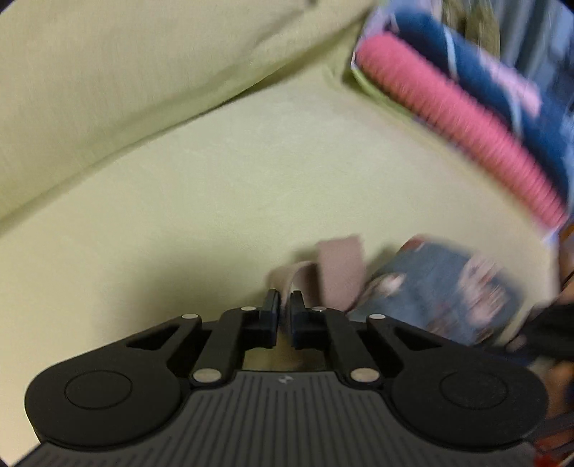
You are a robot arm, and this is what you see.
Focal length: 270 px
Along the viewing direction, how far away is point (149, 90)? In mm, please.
226

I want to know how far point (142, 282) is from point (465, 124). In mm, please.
477

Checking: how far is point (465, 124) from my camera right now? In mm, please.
343

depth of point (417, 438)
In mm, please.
39

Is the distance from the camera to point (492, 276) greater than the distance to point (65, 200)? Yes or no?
no

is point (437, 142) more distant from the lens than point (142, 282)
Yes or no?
yes

